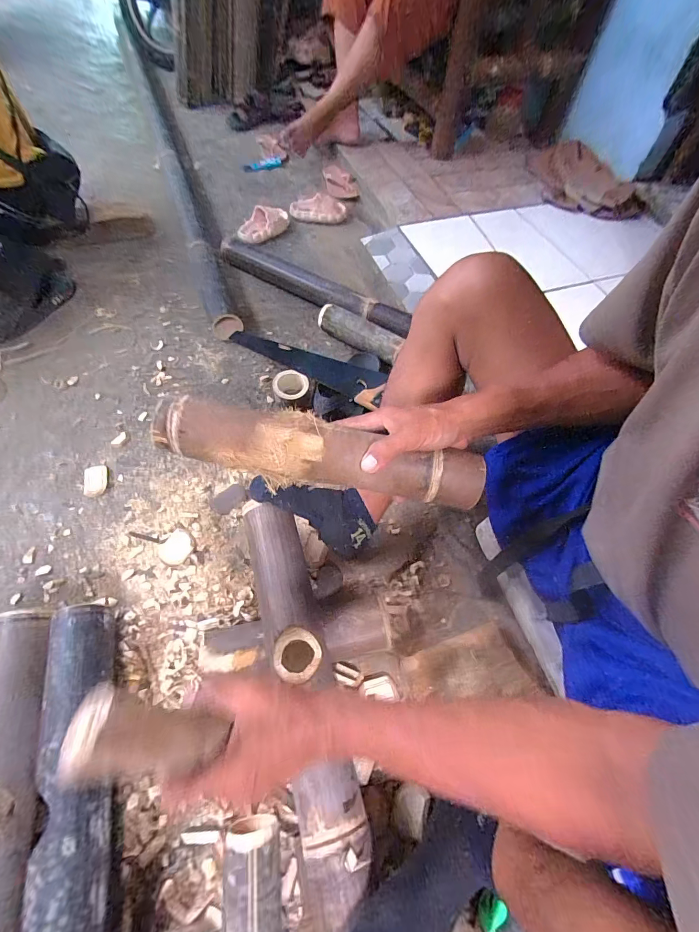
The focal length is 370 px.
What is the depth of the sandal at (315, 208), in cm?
119.5
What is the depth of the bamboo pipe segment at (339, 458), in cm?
40.2
